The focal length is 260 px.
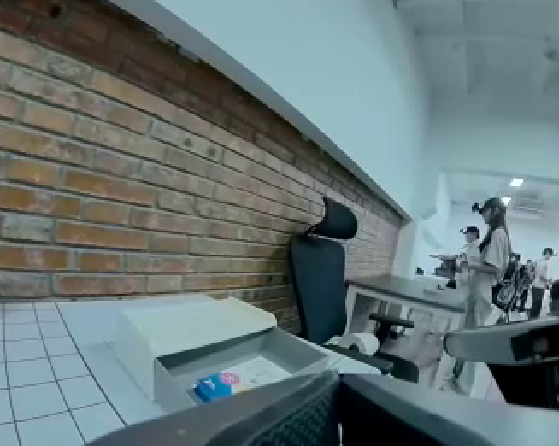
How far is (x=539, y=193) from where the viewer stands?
313.9cm

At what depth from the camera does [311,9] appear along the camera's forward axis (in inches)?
34.25

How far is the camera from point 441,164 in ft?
8.291

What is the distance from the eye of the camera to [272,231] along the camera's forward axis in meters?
1.081

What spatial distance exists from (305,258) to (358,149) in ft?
2.215

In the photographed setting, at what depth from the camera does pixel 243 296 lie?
98.9cm

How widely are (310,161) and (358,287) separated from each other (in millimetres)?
959

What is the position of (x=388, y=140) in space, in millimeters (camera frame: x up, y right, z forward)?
(597, 753, 1688)

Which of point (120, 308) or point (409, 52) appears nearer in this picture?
point (120, 308)

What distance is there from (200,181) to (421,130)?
259.1 centimetres

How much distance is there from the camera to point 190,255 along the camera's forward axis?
2.626ft

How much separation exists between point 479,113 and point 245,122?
293.0 centimetres

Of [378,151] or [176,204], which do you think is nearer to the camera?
[176,204]

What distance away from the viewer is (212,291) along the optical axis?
2.865 feet

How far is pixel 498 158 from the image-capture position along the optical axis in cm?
214.6

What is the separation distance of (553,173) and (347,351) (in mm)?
2875

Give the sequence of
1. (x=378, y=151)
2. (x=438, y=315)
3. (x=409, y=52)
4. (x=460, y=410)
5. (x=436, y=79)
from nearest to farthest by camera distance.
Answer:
1. (x=460, y=410)
2. (x=438, y=315)
3. (x=378, y=151)
4. (x=409, y=52)
5. (x=436, y=79)

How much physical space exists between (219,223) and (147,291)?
31.2 cm

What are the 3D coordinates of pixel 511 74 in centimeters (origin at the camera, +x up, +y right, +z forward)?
(176.5, 247.4, 198.2)

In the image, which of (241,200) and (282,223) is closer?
(241,200)

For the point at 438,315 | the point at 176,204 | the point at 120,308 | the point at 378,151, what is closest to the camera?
the point at 120,308

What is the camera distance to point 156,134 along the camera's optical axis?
0.679 metres

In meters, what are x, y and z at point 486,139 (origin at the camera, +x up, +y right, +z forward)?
(0.998, 2.233, 2.256)
